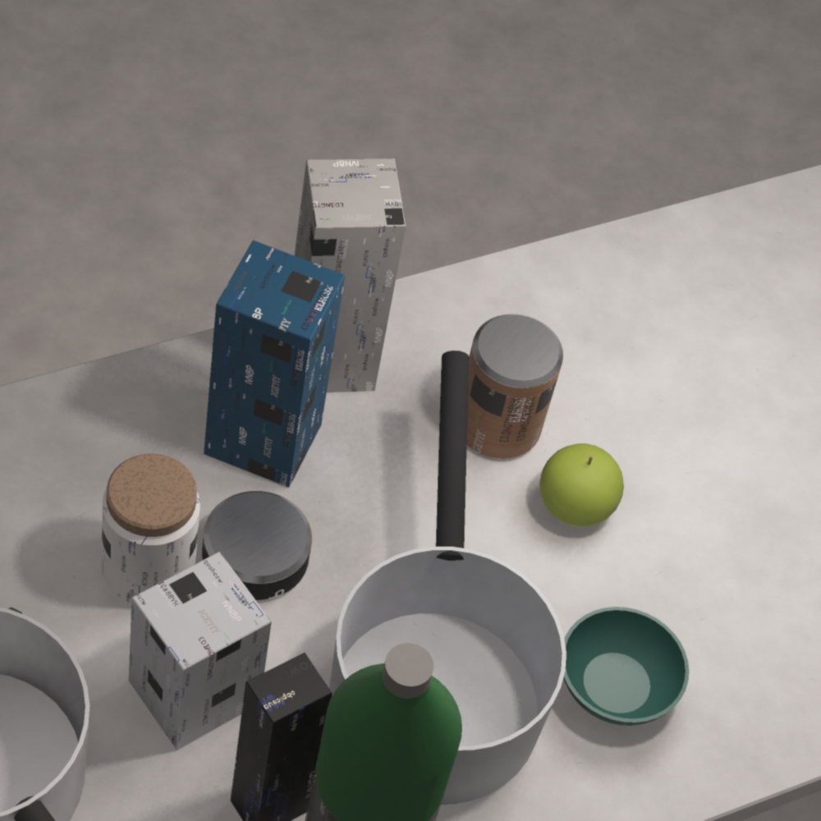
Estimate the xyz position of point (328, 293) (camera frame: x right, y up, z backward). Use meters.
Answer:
(-0.061, 0.088, -1.621)

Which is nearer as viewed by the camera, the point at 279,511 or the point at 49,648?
the point at 49,648

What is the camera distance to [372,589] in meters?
1.627

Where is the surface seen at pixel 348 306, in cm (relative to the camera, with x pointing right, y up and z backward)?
(-4.9, 8.3, -172.1)

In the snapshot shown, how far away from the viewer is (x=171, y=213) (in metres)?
2.748

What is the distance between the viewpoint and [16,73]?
285.4cm

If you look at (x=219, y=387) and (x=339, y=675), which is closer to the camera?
(x=339, y=675)

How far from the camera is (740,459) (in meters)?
1.829

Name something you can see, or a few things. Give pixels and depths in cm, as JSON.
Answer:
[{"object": "bowl", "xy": [625, 666], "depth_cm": 169.3}]

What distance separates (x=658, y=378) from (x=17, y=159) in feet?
3.897

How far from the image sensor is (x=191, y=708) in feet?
5.133

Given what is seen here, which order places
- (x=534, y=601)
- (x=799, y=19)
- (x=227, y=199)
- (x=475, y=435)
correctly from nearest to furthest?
(x=534, y=601) → (x=475, y=435) → (x=227, y=199) → (x=799, y=19)

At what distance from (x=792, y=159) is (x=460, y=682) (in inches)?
57.81

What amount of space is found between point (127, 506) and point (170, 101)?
1361mm

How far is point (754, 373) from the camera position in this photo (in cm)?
188.5

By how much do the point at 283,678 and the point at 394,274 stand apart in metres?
0.388

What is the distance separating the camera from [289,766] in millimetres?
1500

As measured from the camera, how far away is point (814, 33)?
308.9 cm
